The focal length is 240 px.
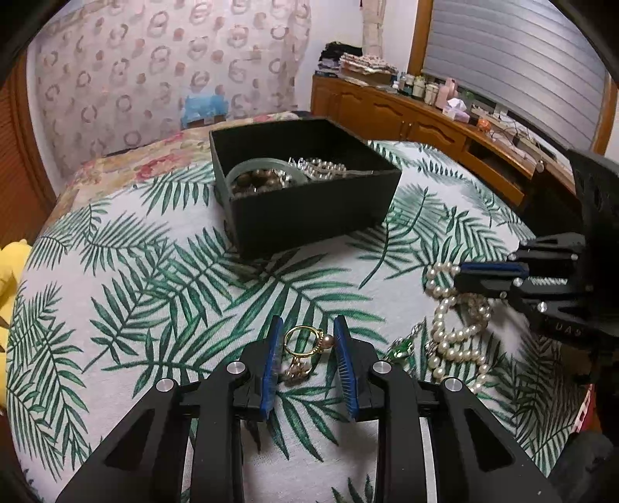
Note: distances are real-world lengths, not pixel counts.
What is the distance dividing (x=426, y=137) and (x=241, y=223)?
137.1 cm

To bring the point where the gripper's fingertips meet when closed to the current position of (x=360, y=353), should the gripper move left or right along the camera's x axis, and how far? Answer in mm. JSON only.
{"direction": "right", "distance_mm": 21}

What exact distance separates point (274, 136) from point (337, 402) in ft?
0.78

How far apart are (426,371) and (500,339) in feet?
0.27

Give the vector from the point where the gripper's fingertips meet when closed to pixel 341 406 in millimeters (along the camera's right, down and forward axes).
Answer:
(17, 42, -19)

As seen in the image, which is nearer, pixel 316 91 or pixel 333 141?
pixel 333 141

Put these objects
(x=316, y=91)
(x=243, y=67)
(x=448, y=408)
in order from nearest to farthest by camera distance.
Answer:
(x=448, y=408) < (x=243, y=67) < (x=316, y=91)

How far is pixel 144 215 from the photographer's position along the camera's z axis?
19.0 cm

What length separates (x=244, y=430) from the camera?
9.8cm

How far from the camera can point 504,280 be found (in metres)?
0.12

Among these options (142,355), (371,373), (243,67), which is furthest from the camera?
(243,67)

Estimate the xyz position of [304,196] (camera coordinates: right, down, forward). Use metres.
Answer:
(-0.003, -0.041, 0.142)

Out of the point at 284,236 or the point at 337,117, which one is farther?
the point at 337,117

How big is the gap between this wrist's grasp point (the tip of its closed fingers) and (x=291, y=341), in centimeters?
1.5

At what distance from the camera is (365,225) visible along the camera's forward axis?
19.5cm

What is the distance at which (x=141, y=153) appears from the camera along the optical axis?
90.3 cm

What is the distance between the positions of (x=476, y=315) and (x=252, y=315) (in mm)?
164

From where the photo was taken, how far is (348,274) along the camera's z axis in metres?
0.17

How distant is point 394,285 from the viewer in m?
0.17

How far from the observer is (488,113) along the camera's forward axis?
977mm

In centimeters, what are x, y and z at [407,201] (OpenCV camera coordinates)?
(10.7, -6.8, 23.8)

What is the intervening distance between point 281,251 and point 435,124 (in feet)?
4.36

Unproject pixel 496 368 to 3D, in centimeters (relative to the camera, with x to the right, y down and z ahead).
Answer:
(14.0, 7.9, 12.4)

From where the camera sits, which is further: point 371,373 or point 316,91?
point 316,91

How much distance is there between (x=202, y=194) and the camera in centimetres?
21.3

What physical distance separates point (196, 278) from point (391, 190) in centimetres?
15.9

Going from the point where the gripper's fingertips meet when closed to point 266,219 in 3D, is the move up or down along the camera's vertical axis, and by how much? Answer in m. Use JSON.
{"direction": "up", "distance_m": 0.062}
